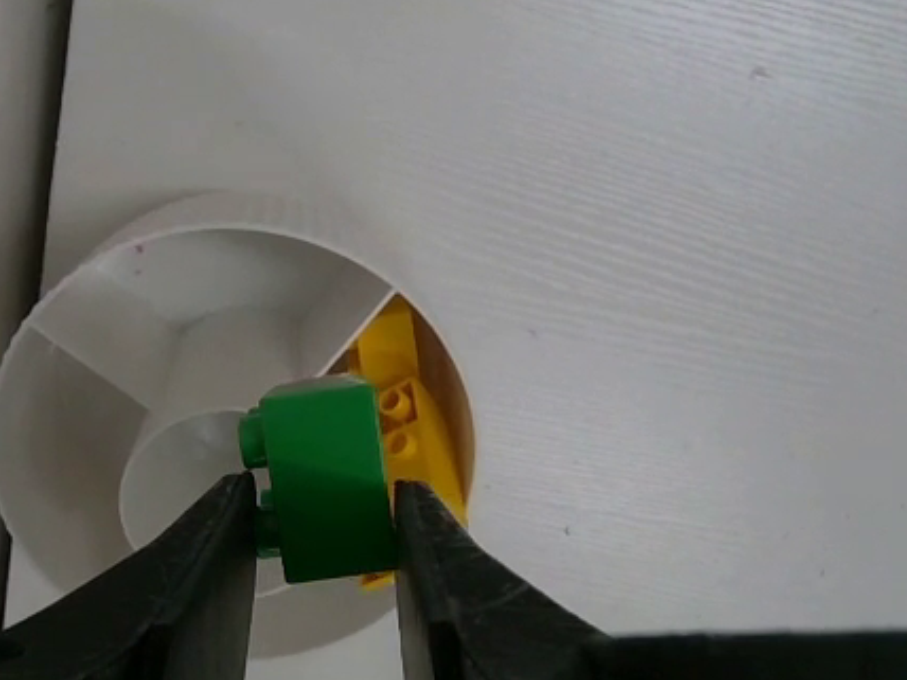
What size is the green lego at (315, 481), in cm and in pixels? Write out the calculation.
Physical span ≈ 3.4 cm
Edges: (302, 382), (329, 577)
Span in pixels = √((329 - 302)² + (577 - 382)²) = 197 px
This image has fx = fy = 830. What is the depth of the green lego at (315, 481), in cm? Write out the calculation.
Distance = focal length × physical span / span in pixels = 830 × 3.4 / 197 = 14.3 cm
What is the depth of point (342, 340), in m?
0.245
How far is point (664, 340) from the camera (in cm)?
34.8
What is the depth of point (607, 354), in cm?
34.9
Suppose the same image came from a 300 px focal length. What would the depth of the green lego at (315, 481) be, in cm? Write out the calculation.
Distance = focal length × physical span / span in pixels = 300 × 3.4 / 197 = 5.2 cm
